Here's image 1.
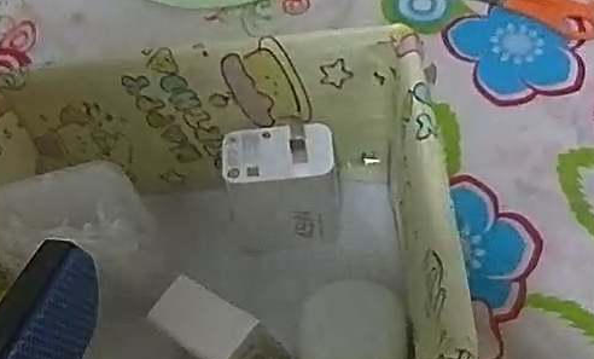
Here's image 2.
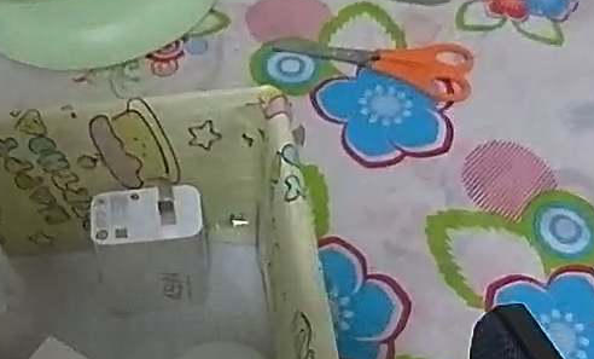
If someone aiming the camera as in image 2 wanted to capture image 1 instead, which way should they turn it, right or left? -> Left.
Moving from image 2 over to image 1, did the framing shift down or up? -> Down.
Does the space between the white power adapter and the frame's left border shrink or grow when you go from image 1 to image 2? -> Shrink.
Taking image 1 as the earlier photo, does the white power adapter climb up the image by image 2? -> No.
